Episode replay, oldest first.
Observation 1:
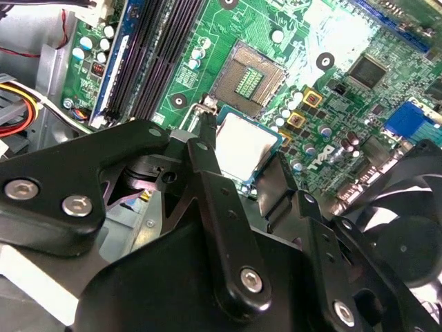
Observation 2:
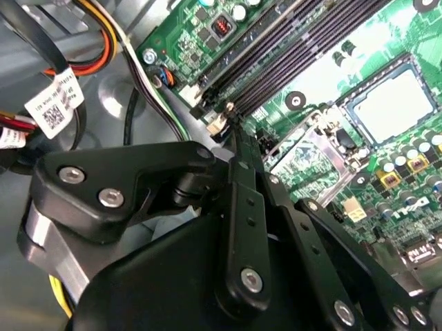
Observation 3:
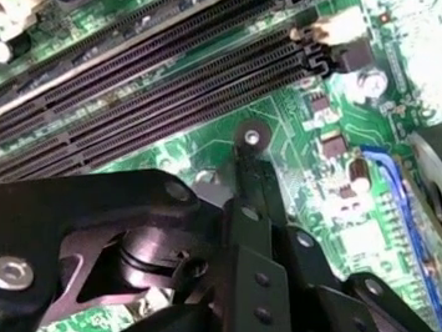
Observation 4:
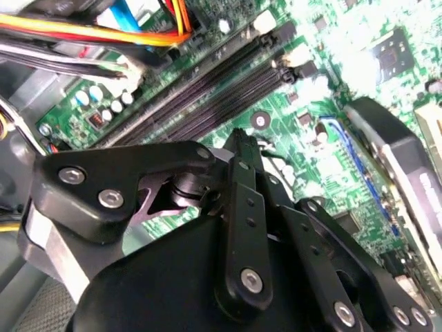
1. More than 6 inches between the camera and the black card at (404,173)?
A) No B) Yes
A)
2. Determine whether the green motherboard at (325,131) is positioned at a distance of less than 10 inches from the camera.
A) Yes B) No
A)
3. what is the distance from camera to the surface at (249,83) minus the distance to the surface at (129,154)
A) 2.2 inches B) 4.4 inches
A)
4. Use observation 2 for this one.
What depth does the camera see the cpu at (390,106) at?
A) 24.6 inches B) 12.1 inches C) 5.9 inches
C)
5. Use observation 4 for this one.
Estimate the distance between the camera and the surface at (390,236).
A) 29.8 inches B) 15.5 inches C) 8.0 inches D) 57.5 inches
C)
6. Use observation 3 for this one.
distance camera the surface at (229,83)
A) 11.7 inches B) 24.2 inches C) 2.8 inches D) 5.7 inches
D)
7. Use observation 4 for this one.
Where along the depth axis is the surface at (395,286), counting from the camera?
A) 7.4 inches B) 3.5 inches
B)
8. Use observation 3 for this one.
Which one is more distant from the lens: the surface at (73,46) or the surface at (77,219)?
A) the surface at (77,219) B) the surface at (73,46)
B)
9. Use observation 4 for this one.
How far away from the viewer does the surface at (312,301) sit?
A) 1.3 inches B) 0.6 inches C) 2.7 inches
C)
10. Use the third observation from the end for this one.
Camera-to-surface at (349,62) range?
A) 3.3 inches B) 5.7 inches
B)
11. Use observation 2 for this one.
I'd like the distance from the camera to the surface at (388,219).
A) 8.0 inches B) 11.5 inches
A)
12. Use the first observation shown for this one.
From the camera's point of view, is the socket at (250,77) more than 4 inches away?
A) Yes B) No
A)
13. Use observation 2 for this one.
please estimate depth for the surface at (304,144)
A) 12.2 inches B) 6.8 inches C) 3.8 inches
B)
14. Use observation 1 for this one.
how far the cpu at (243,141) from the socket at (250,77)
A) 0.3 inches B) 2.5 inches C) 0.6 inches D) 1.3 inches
B)
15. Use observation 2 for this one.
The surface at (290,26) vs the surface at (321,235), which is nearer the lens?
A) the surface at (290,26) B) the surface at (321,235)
B)
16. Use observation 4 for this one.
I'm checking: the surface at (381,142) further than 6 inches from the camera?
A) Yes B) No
B)
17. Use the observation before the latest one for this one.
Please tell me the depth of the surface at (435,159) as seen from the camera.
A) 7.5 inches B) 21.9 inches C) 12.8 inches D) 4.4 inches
D)
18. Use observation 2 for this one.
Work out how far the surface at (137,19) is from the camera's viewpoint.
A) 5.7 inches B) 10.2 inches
A)
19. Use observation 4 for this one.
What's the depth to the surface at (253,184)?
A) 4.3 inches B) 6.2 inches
A)
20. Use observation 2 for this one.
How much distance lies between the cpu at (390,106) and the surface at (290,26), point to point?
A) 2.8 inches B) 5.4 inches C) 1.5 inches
A)
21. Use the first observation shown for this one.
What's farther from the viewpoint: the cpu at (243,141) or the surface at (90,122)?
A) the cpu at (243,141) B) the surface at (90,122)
B)
